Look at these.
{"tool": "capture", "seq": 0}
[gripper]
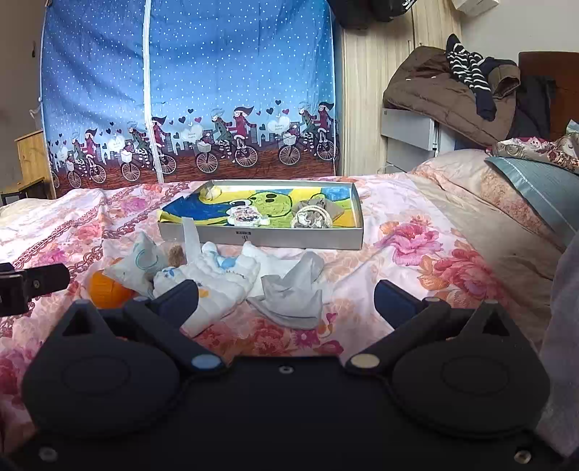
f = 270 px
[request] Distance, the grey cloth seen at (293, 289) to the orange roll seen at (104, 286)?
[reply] 22.5 centimetres.
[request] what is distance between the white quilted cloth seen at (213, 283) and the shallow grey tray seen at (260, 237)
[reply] 13.1 centimetres.
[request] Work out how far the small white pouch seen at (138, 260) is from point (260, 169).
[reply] 89.8 centimetres.
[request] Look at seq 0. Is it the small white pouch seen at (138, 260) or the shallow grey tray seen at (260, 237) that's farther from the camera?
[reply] The shallow grey tray.
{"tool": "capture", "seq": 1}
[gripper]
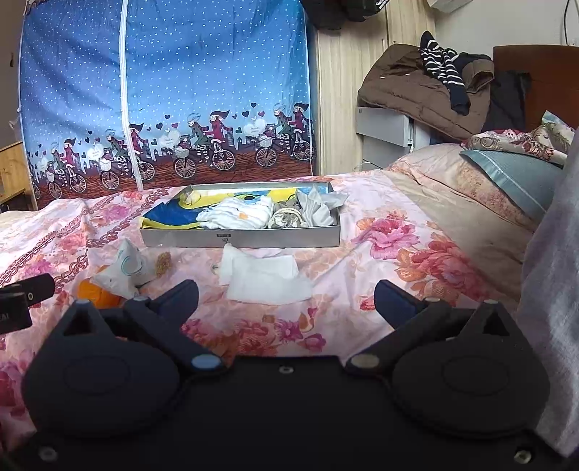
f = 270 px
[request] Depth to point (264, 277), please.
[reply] 31.3 centimetres.
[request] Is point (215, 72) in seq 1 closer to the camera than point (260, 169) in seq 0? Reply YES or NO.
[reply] YES.
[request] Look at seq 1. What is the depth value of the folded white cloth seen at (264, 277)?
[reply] 31.3 centimetres.
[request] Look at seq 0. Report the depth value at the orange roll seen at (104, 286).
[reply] 26.0 centimetres.
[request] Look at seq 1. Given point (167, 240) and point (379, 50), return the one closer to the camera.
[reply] Point (167, 240).
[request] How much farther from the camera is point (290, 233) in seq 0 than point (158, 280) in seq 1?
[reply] 5.5 centimetres.
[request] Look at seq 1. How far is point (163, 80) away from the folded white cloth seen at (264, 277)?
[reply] 99.0 centimetres.
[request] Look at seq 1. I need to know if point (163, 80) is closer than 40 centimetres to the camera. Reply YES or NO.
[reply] NO.
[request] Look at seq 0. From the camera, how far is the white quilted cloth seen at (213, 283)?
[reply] 28.6 centimetres.
